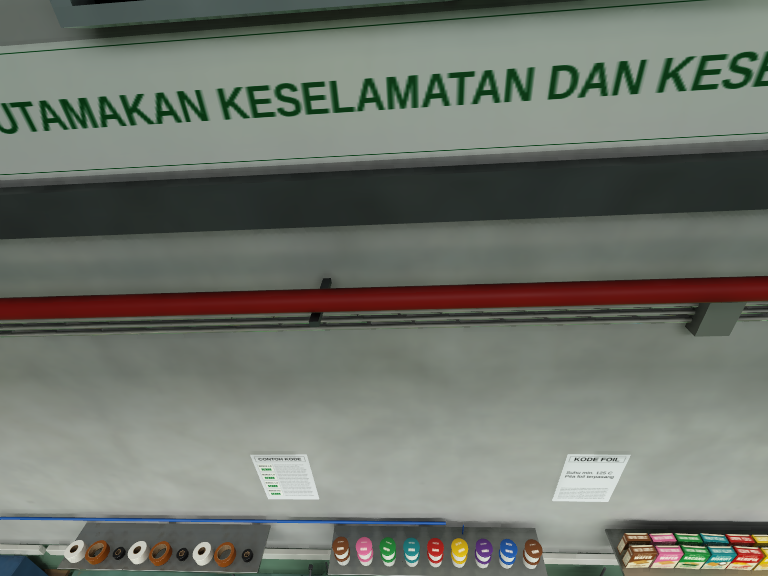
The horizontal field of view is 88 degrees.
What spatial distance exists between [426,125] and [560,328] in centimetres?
92.5

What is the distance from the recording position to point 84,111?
1.160 metres

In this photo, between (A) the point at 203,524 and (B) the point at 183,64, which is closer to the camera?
(B) the point at 183,64

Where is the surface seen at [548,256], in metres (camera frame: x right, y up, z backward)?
(0.568, 0.109, -1.359)

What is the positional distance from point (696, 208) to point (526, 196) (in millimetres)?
504

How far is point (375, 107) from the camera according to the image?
3.680 feet

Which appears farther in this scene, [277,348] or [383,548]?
[383,548]

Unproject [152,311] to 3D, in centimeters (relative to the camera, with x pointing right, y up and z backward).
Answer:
(-74.0, -7.5, -125.8)

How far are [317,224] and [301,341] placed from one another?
576 millimetres

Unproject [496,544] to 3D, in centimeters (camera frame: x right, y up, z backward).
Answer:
(64.7, -147.5, -226.3)

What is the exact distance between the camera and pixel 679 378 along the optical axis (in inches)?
64.56

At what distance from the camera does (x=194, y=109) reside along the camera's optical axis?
1144mm

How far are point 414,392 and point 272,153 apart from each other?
1.137 metres

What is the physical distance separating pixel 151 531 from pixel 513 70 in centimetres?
308.2

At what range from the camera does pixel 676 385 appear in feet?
5.453

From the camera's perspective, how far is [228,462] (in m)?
2.095

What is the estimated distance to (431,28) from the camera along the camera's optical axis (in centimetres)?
101.5

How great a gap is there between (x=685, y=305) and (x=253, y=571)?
2.517 metres

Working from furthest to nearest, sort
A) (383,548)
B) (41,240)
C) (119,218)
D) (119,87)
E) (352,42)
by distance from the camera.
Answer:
(383,548) → (41,240) → (119,218) → (119,87) → (352,42)

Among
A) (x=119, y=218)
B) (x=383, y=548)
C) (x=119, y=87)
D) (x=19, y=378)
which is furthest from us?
(x=383, y=548)

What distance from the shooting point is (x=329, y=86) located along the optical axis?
1.097 meters

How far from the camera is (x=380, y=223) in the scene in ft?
4.042

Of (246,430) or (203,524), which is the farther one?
(203,524)
